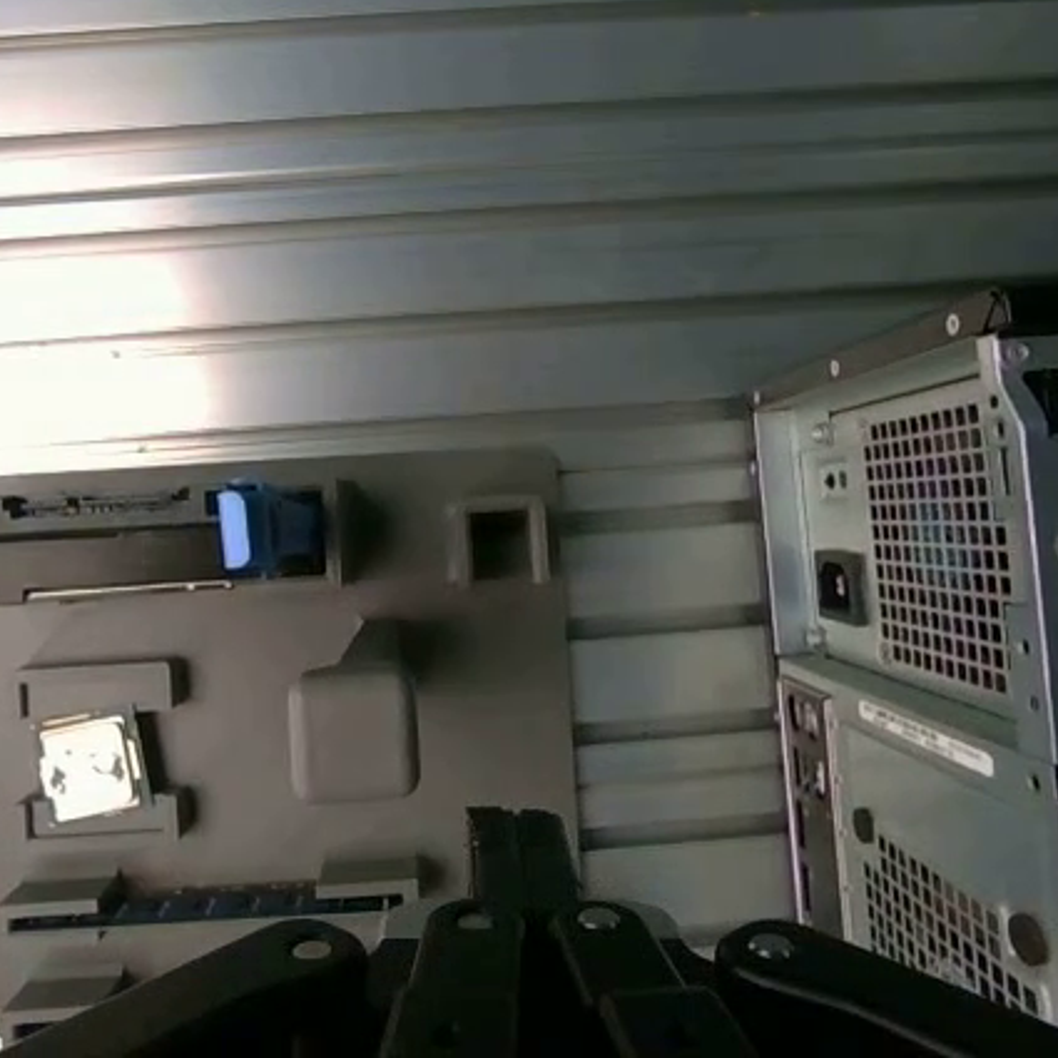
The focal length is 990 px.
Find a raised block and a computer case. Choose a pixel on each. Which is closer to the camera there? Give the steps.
Raised block: at (354, 735), depth ≈ 22.6 cm
Computer case: at (959, 586), depth ≈ 26.1 cm
Compare the depths: 22.6 < 26.1
Closer to the camera: raised block
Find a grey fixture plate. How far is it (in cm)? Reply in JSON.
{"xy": [225, 638], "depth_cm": 36.3}
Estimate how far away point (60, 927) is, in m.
0.334
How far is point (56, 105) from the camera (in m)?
0.377
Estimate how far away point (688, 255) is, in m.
0.381
